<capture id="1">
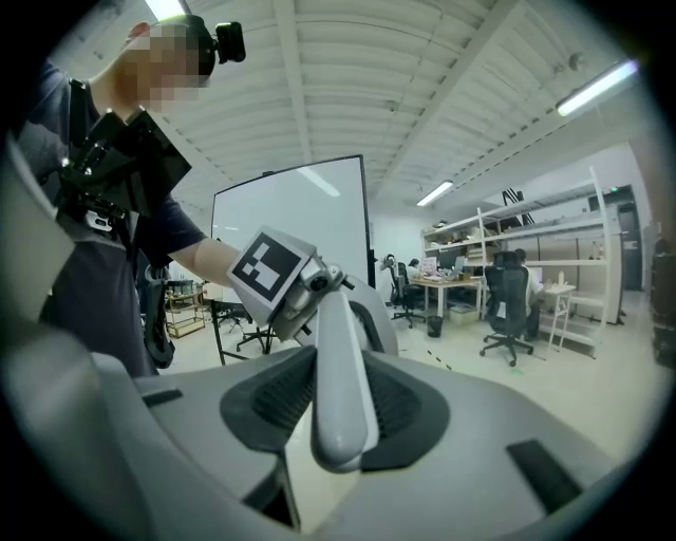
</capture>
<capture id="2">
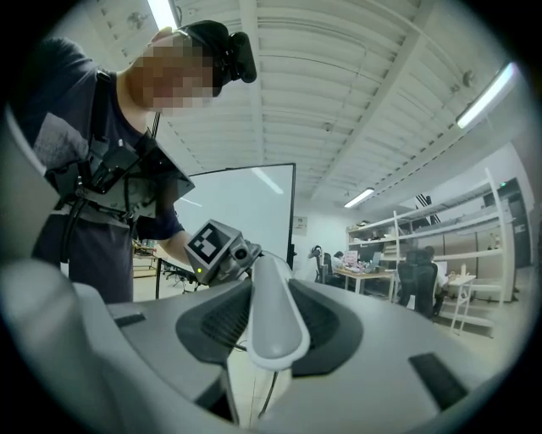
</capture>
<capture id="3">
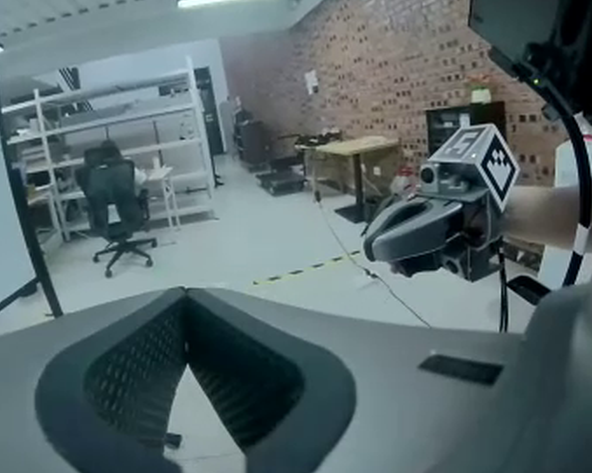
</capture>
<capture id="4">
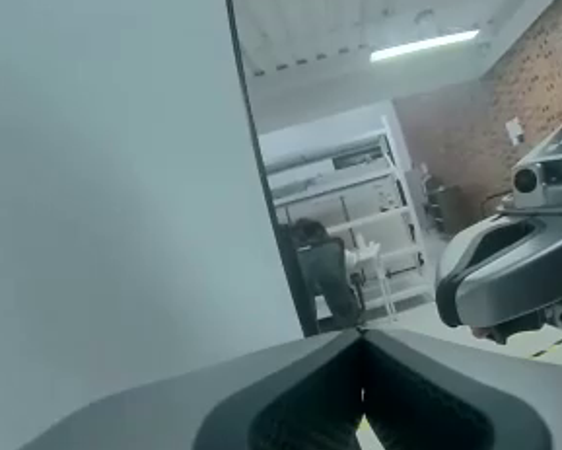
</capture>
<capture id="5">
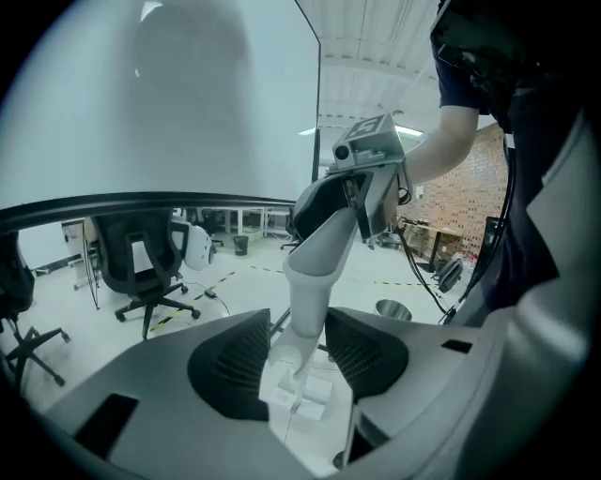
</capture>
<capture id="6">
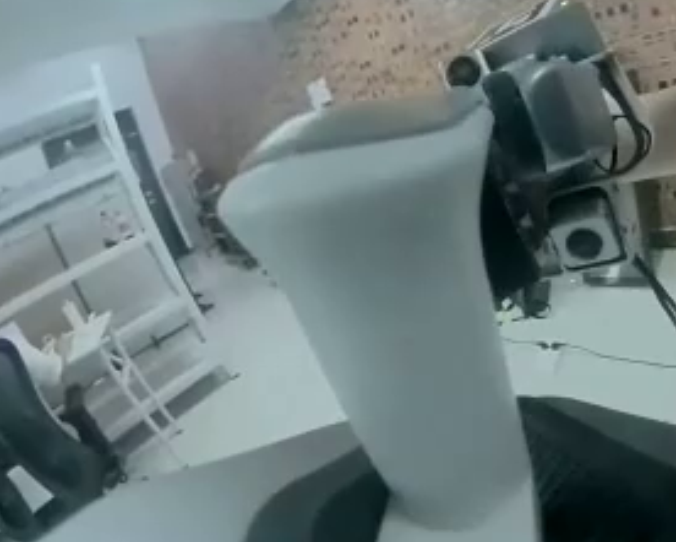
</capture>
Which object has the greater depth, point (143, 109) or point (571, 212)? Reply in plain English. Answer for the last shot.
Point (143, 109), it's more distant.

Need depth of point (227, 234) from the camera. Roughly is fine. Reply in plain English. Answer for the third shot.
Point (227, 234) sits about 2.8 m away.

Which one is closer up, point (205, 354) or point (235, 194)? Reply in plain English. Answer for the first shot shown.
Point (235, 194) is the nearer one.

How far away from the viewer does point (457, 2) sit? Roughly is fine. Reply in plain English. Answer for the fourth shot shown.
The camera is 2.1 m from point (457, 2).

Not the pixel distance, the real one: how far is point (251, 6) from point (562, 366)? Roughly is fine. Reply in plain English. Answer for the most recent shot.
Just about 3.6 m.

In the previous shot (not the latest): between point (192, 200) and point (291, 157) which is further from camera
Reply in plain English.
My answer is point (291, 157).

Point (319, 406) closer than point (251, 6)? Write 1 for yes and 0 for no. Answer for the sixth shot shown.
1

